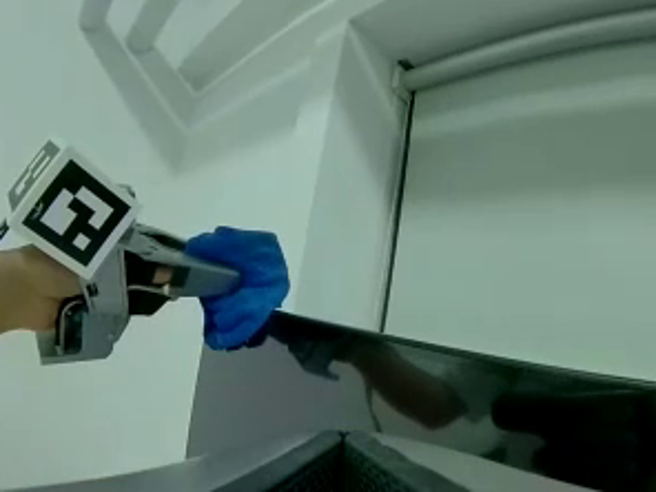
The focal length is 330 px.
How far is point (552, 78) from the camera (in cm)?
49.6
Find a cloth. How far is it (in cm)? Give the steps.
Location: (236, 320)
Edge pixels: (229, 229), (254, 344)
Span in pixels = √((254 − 229)² + (344 − 229)²) = 118 px
Real span ≈ 10.8 cm
Distance = focal length × real span / span in pixels = 330 × 10.8 / 118 = 30.2 cm
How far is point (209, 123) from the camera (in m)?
1.041
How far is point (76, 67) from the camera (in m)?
0.852
